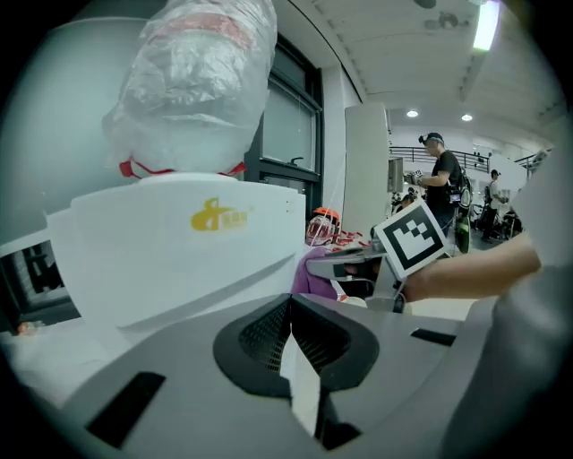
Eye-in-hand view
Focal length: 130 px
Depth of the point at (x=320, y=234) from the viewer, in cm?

123.4 centimetres

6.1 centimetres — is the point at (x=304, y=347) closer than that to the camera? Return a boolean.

false

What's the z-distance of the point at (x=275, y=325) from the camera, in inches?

3.1 inches

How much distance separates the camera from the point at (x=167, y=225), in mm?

81 millimetres

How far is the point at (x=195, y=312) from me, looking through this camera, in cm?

13.6 centimetres

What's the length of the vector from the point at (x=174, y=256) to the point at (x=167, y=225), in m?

0.025 metres

